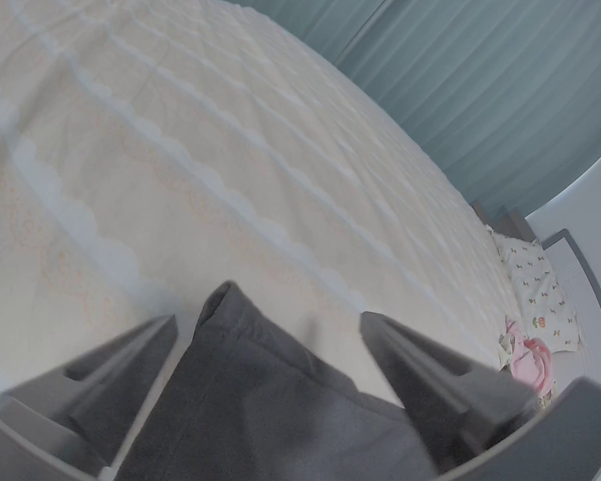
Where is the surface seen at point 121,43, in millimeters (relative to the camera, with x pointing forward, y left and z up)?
(134, 183, 202)

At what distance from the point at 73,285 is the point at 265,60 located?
1.413 feet

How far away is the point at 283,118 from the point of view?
23.9 centimetres

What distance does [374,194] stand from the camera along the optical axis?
0.29m

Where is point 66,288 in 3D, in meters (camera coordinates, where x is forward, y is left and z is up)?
(0.064, 0.094, -0.024)

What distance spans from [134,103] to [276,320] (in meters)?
0.18

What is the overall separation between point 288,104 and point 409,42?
3.794ft

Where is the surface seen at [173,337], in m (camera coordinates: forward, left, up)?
(0.087, 0.053, -0.044)

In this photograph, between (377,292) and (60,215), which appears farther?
(377,292)

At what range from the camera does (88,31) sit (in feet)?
0.35

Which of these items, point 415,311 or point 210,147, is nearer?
point 210,147

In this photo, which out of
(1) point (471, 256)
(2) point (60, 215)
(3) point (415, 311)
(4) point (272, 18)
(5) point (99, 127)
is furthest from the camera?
(4) point (272, 18)

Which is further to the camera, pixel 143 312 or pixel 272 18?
pixel 272 18

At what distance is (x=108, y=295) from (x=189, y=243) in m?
0.05

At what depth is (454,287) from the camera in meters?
0.33

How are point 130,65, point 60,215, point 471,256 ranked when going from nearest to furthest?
point 60,215
point 130,65
point 471,256

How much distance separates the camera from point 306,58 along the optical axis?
21.12 inches

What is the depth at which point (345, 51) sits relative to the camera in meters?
0.95

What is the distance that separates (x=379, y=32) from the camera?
84.8 cm

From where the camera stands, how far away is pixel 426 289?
25.8 centimetres

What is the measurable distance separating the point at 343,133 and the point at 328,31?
1.07 m

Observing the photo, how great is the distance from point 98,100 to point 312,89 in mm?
381

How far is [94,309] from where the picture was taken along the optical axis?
6.9 cm
